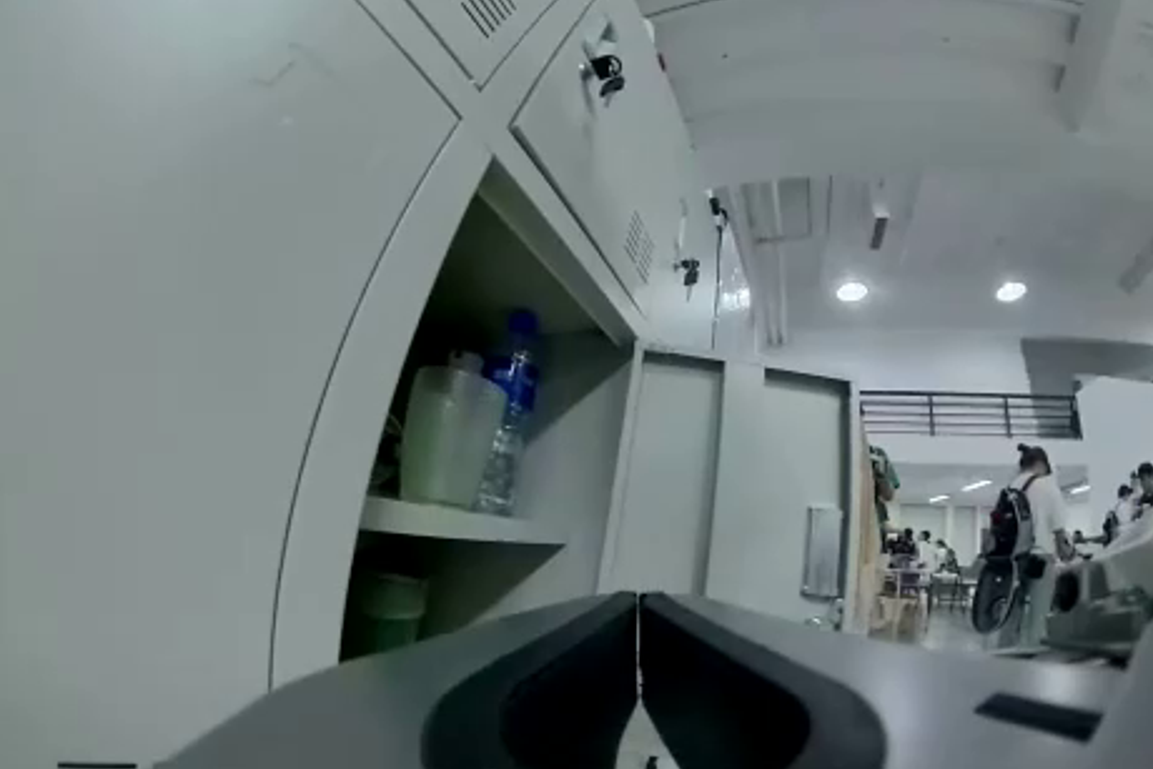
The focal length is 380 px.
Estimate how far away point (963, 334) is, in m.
4.987
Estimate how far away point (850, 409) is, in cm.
38.4
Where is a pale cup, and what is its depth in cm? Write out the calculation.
Pixel: (449, 437)
Endpoints: (405, 426), (490, 447)
Apparent span = √((490 − 405)² + (447 − 426)²) = 88 px
Physical span ≈ 6.8 cm
Distance = focal length × physical span ÷ apparent span = 380 × 6.8 ÷ 88 = 29.4 cm
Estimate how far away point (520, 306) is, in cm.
41.6
